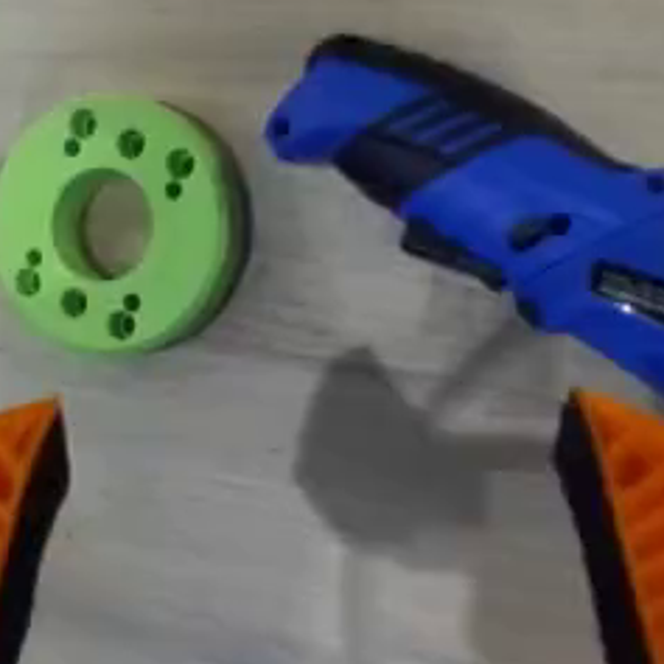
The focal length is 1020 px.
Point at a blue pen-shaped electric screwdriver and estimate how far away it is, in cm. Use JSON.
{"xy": [567, 225], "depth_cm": 28.1}
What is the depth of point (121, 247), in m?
0.365
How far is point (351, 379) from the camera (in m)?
0.345
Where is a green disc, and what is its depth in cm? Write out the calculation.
Location: (105, 138)
Edges: (119, 96), (119, 351)
Apparent size = 351 - 96 = 255 px
True size ≈ 8.5 cm
Depth = focal length * true size / apparent size = 1020 * 8.5 / 255 = 34.0 cm
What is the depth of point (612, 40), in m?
0.315
